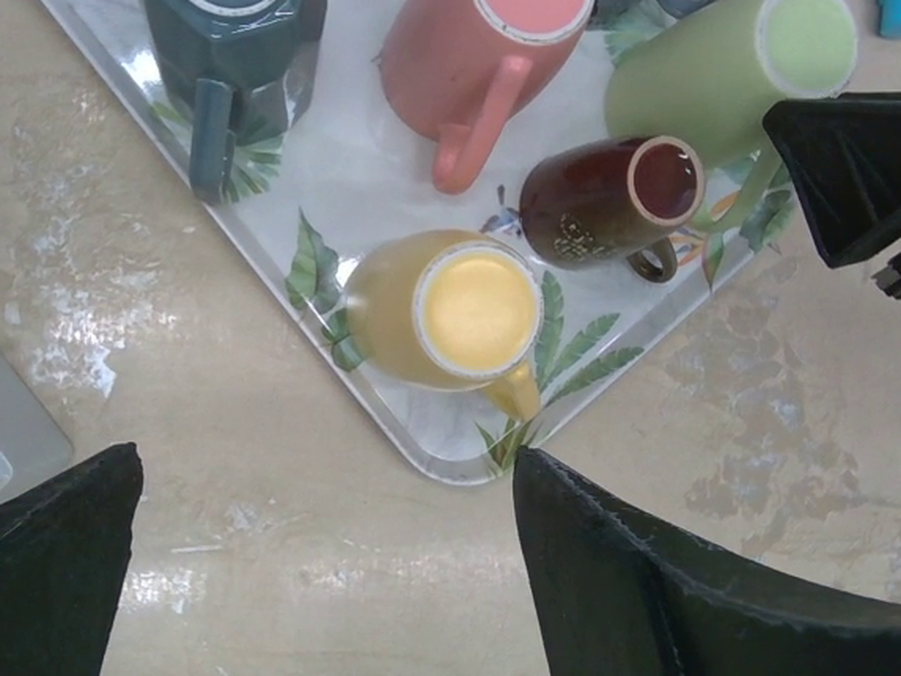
Input: Viewing the camera frame correctly, on which side of the gripper is the light green mug seen at (757,51), right or left?
Output: right
Input: Of the light green mug seen at (757,51) or the brown mug seen at (614,192), which one would someone be wrong to call the one on the left in this photo?
Output: the light green mug
Input: To push the brown mug seen at (614,192) out of the shot without it ever being centred, should the camera turn left or right?
Output: left
